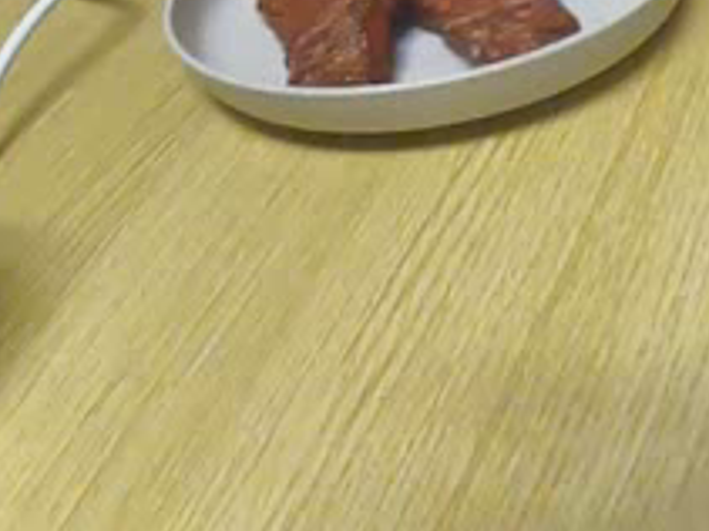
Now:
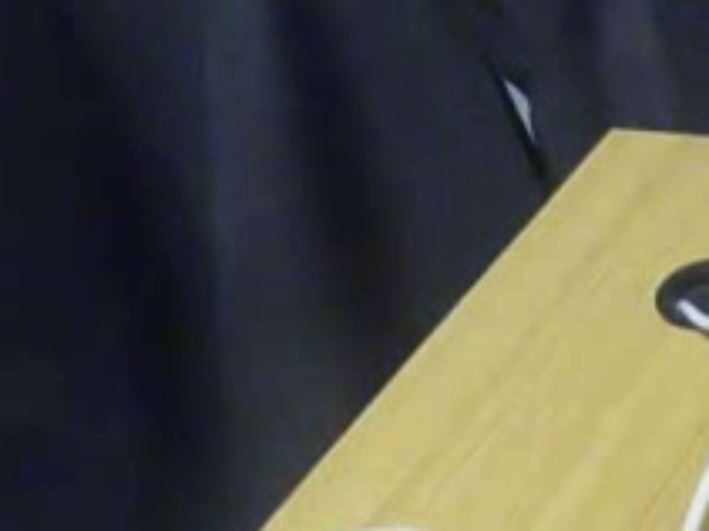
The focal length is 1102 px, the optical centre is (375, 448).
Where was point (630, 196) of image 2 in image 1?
out of view
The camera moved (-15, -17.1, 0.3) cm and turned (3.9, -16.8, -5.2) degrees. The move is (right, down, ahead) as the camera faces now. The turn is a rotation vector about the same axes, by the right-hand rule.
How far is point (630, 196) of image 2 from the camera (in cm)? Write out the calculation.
In image 1: out of view, so can't triangulate
Depth ≈ 67.8 cm
